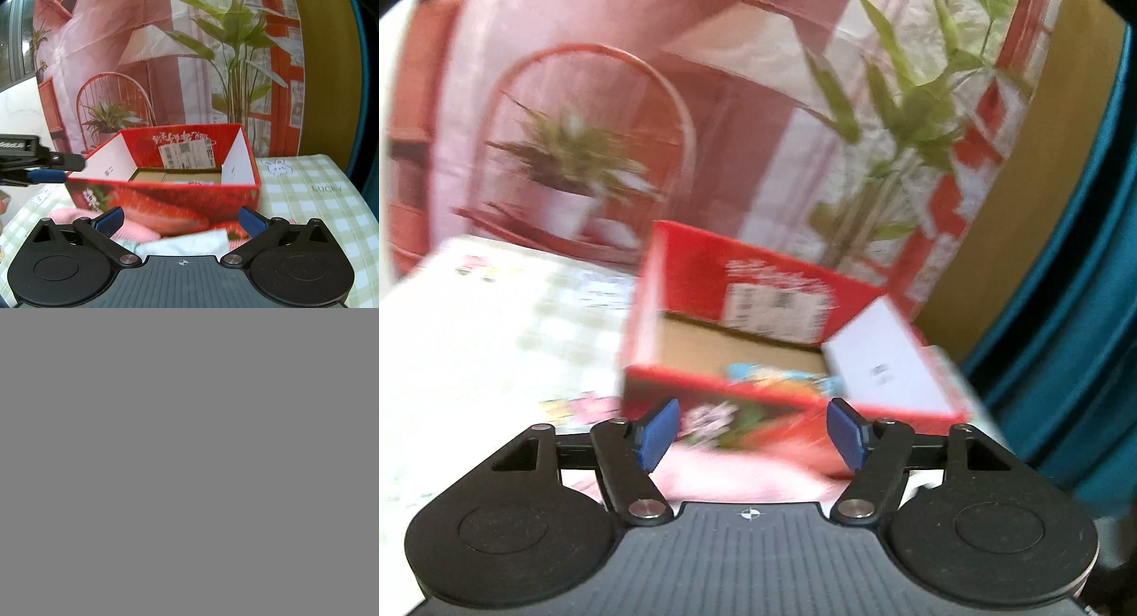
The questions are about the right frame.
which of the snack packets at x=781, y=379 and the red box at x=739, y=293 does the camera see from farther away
The red box
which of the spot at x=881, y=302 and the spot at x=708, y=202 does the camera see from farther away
The spot at x=708, y=202
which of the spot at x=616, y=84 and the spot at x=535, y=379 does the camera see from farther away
The spot at x=616, y=84
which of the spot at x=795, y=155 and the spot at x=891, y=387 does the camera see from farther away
The spot at x=795, y=155
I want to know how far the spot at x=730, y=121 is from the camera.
46.9 cm
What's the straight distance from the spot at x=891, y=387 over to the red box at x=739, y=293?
20.9 cm
